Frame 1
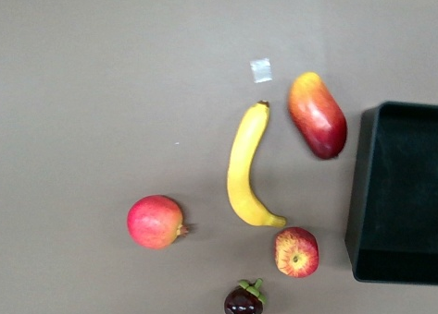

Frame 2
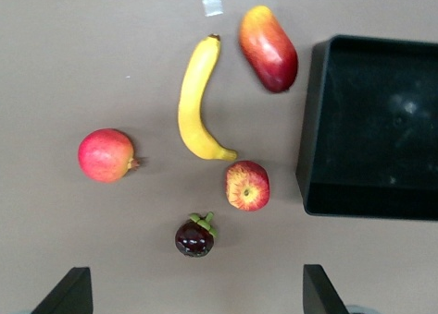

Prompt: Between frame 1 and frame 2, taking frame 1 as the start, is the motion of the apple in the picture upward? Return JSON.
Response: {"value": "yes"}

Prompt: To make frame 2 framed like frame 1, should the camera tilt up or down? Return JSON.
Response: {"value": "up"}

